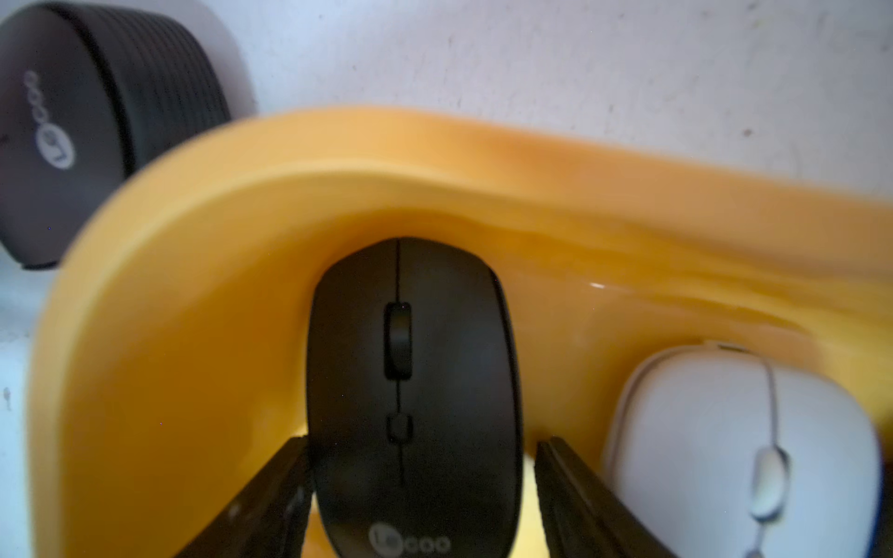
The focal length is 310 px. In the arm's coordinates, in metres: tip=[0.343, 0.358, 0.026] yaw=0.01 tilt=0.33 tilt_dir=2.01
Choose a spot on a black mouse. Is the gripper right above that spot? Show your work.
Black mouse: pixel (416, 444)
Spot straight below the gripper: (434, 456)
Gap right in the picture ~ -0.002 m
Gap up in the picture ~ 0.014 m
Picture right, in the arm's axes = (cos(yaw), sin(yaw)) = (cos(0.01), sin(0.01)) = (1.000, 0.010)
Picture up, in the arm's axes = (-sin(yaw), cos(yaw)) = (-0.010, 1.000)
Move = gap right * picture right + gap up * picture up = -0.002 * (1.000, 0.010) + 0.014 * (-0.010, 1.000) = (-0.002, 0.014) m
Goal = tip + move = (0.343, 0.358) + (-0.002, 0.014) = (0.341, 0.372) m
Distance to move = sqrt((-0.002)**2 + 0.014**2) = 0.014 m
Lined up (within 0.02 m)? 0.014 < 0.02, so yes
